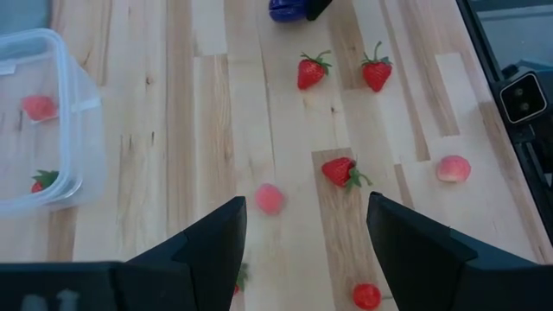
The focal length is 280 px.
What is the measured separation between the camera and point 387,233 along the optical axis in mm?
88

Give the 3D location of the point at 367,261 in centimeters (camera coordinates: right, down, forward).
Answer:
(9.0, 10.5, 28.5)

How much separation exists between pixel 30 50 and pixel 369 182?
37.9 centimetres

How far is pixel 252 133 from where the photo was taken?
0.33 m

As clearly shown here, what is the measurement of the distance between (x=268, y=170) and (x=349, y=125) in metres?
0.11

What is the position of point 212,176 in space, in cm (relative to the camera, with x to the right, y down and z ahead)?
(-7.5, 2.0, 31.3)

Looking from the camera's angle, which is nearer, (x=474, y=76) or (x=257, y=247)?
(x=257, y=247)

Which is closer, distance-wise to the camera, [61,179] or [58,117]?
[61,179]

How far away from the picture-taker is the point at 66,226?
29.8cm

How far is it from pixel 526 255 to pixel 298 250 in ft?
0.77

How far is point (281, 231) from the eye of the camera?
0.966ft

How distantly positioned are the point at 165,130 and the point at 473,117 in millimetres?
367

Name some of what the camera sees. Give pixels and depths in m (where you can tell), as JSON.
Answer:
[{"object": "tupperware", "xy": [74, 121], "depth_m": 0.252}, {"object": "strawberry", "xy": [42, 182]}]

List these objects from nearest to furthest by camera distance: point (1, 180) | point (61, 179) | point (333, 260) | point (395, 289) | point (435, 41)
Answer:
point (395, 289)
point (61, 179)
point (333, 260)
point (1, 180)
point (435, 41)

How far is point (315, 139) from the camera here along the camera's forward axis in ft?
1.07

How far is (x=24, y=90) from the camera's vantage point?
349 millimetres

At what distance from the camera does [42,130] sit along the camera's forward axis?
33.1cm

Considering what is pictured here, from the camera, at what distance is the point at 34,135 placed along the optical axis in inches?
12.98
